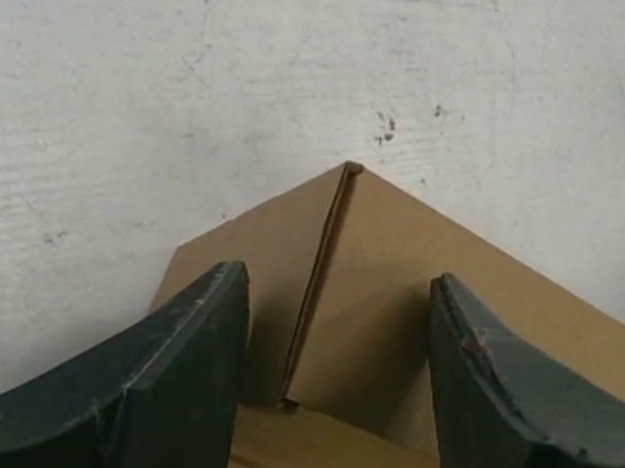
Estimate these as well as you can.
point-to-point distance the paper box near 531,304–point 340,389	5 cm
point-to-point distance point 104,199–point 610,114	23 cm
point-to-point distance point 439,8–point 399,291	17 cm
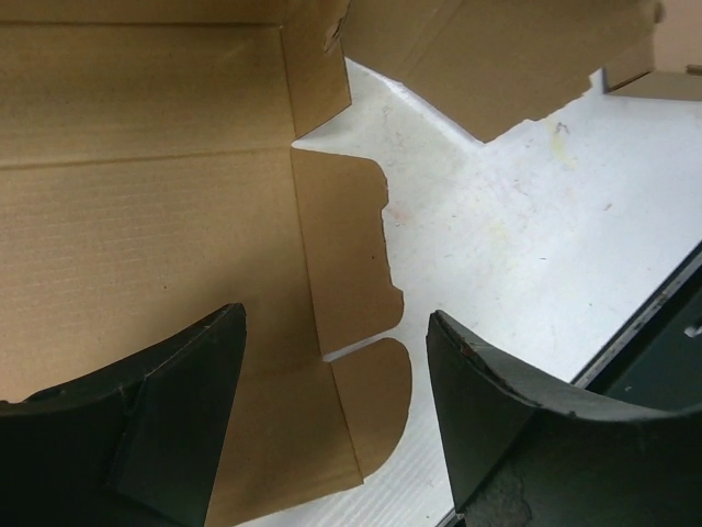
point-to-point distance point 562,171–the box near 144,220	20 cm
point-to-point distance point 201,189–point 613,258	21 cm
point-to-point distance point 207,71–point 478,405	16 cm
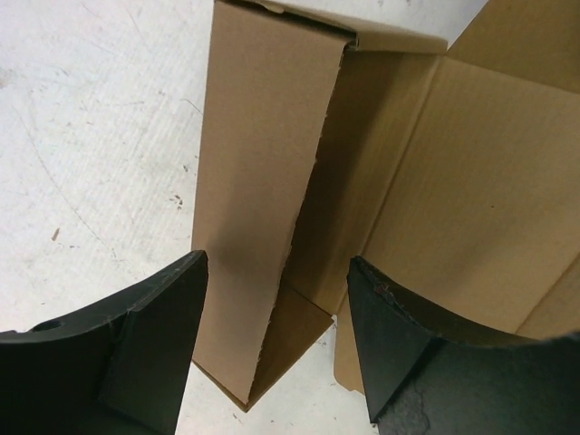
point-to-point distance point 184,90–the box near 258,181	17 cm
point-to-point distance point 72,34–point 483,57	28 cm
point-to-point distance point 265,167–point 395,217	12 cm
